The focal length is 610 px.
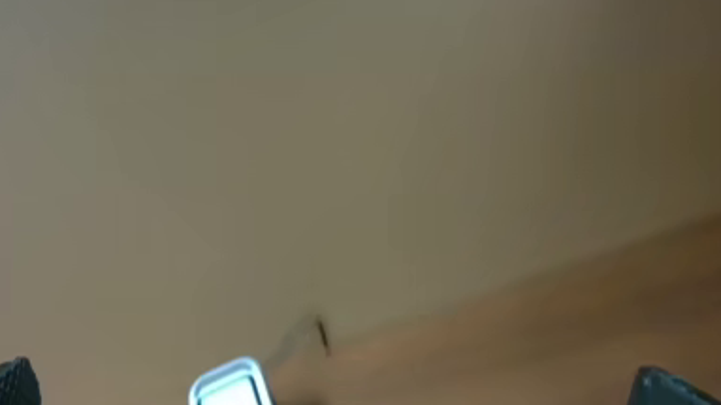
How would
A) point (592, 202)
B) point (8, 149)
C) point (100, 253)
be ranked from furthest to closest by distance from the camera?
point (592, 202) > point (100, 253) > point (8, 149)

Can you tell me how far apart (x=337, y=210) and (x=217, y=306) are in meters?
0.200

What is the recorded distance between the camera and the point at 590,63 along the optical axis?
0.664m

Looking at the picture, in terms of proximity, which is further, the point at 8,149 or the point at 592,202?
the point at 592,202

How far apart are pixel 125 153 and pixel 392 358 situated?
0.405 m

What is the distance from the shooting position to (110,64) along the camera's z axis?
60.1 cm

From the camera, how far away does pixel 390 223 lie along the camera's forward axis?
73.2cm

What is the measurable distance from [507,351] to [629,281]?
0.172 meters

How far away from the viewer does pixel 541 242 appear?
0.774m

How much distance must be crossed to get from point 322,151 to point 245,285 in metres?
0.202

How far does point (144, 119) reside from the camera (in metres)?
0.633

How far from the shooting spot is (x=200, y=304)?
0.758 m

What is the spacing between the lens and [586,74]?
670mm

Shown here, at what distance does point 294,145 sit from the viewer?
0.669m

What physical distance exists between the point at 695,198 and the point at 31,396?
2.691ft

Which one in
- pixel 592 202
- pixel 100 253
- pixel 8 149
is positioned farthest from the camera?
pixel 592 202

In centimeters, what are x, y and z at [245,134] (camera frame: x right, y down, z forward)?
(-12.5, -7.4, 65.5)

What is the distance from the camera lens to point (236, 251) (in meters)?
0.726

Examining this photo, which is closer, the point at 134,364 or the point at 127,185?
the point at 127,185

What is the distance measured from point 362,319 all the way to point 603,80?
408mm

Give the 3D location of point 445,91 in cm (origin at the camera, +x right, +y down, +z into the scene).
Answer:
(9.1, -12.0, 65.9)

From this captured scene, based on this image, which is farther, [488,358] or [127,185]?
[488,358]

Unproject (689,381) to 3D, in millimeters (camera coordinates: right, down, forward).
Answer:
(321, 174, 618)
